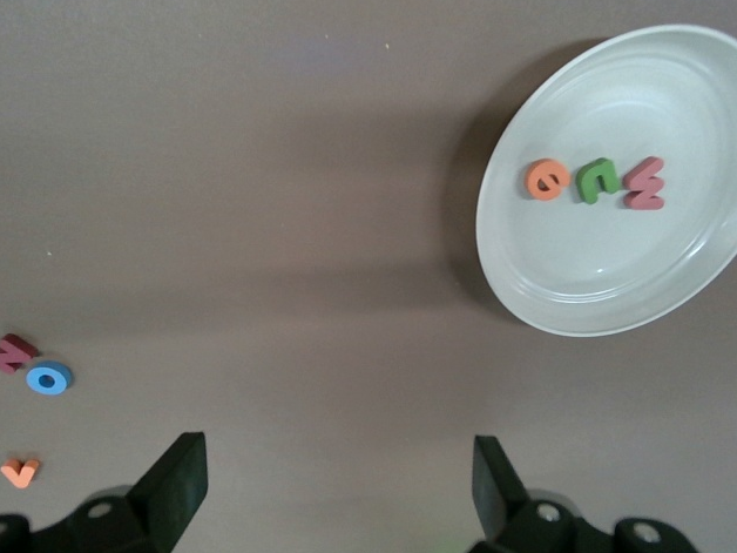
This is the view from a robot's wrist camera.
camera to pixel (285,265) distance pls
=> I'd estimate 305 mm.
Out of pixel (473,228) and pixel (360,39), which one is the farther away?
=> That's pixel (473,228).
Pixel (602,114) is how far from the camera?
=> Approximately 276 mm.
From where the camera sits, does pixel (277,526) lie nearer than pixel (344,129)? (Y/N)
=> N.
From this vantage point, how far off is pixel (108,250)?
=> 287 mm or so.
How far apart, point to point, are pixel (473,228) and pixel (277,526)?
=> The distance is about 333 mm.
